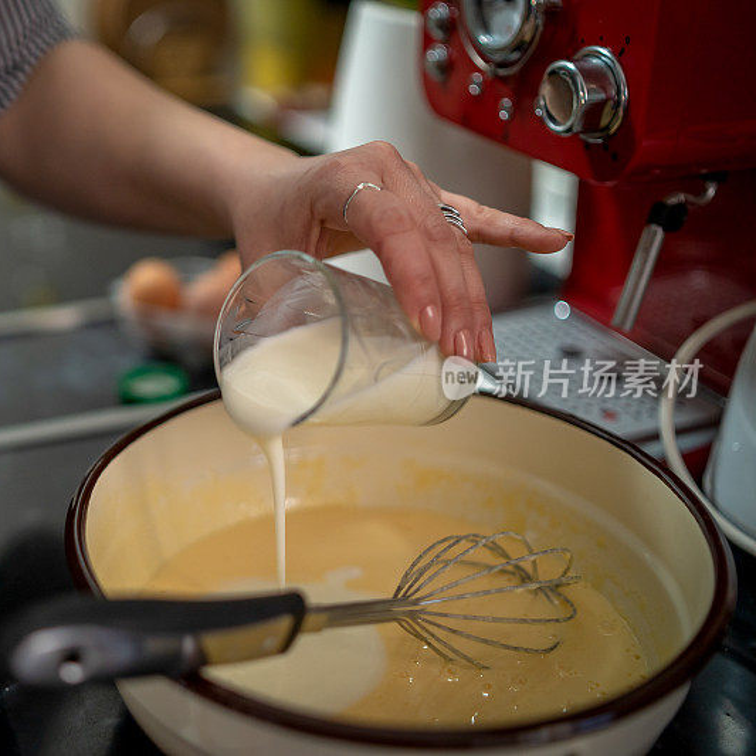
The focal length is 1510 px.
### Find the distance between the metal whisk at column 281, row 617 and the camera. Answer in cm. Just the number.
63.5

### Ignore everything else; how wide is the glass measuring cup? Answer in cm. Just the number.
7.6

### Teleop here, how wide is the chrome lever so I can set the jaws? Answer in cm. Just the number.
1.4

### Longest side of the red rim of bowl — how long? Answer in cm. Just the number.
26.3

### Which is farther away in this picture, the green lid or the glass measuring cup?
green lid

